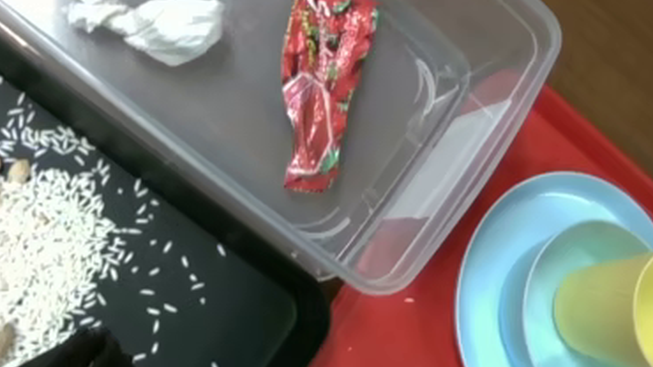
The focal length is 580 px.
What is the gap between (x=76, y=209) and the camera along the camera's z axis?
320mm

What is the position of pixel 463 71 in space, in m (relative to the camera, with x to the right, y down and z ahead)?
(0.095, -0.077, 0.385)

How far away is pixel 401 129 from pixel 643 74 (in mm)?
231

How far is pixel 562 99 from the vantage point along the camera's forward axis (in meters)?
0.397

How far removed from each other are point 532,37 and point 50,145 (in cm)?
26.5

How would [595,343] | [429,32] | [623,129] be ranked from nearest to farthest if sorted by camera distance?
[595,343]
[429,32]
[623,129]

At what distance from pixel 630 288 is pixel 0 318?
0.321 meters

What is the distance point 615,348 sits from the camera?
0.308m

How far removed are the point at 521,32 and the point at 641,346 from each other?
0.600ft

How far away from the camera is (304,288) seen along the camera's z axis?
1.081 feet

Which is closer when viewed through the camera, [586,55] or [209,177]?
[209,177]

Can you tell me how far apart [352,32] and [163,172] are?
5.57 inches

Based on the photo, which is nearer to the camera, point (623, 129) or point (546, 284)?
point (546, 284)

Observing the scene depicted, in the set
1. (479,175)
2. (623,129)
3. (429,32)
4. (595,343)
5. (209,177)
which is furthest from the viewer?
(623,129)

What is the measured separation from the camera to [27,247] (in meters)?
0.311

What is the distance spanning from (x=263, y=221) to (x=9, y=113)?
14.6 centimetres

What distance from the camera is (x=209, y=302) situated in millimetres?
328

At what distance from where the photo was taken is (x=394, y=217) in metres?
0.326

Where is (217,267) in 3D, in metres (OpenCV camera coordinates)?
(-0.059, 0.046, 0.332)

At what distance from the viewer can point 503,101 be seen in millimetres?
301

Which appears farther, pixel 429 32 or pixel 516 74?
pixel 429 32

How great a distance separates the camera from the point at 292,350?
32.6 cm

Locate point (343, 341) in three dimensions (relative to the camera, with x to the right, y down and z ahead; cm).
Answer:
(1.1, 9.2, 34.3)
